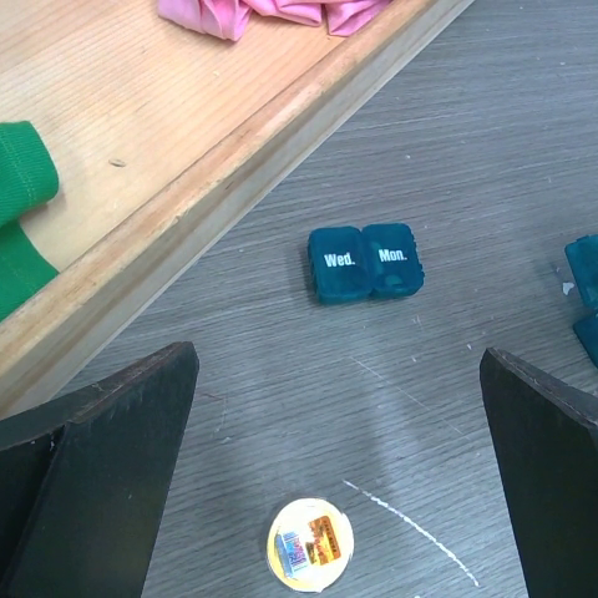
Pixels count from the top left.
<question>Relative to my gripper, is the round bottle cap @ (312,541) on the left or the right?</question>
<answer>left</answer>
